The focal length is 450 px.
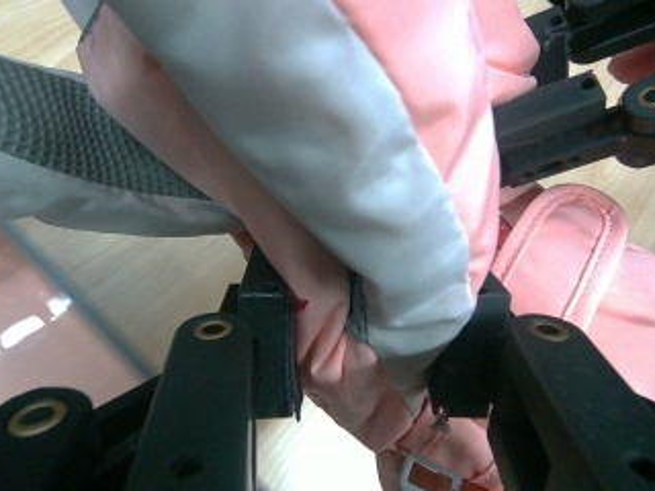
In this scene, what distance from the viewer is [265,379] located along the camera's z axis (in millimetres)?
82

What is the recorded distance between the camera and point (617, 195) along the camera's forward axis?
1.314 ft

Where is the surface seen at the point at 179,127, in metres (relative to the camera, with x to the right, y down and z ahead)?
(-0.026, -0.021, 0.077)

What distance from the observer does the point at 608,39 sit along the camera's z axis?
0.372ft

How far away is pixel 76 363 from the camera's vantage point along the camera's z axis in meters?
0.237

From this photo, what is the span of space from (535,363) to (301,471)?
0.722 feet

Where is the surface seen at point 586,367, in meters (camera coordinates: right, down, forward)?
(0.037, 0.017, 0.065)

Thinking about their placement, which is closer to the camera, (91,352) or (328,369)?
(328,369)

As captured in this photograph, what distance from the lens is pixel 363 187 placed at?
60mm

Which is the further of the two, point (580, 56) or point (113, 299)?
point (113, 299)

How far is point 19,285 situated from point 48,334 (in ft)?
0.109

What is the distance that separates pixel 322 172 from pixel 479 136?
0.025 m

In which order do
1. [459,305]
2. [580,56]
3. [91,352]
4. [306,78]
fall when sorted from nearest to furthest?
[306,78] < [459,305] < [580,56] < [91,352]

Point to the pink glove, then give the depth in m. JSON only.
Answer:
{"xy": [361, 154], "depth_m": 0.058}

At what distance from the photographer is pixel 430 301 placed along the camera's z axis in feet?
0.240

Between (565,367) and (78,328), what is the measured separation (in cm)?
25.1

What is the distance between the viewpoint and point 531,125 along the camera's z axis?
9.9cm

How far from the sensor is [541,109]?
98 millimetres
